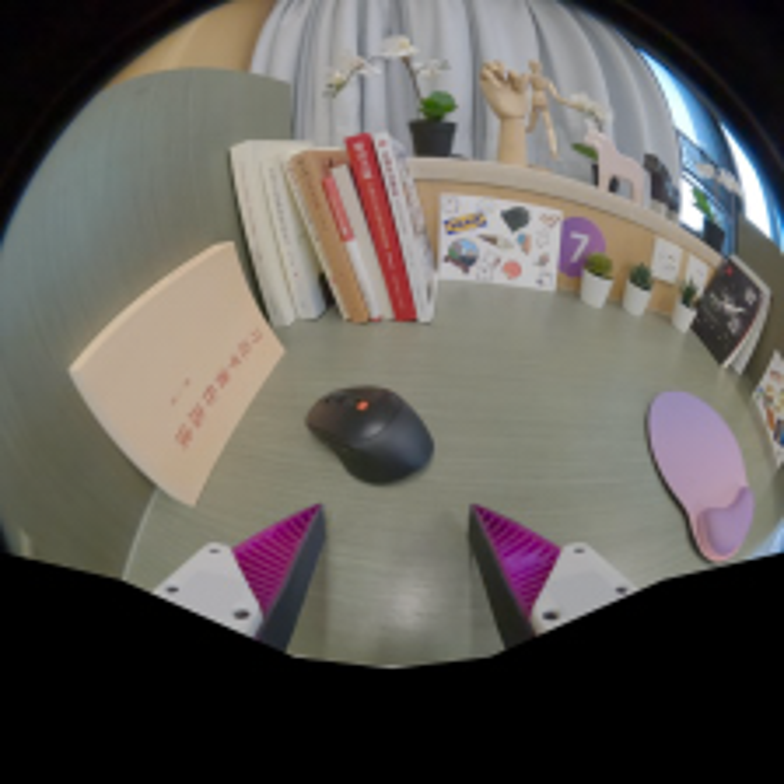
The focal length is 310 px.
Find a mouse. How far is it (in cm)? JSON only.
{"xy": [379, 439], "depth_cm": 21.0}
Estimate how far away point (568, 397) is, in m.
0.279
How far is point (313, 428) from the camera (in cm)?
24.3
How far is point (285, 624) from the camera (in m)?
0.074
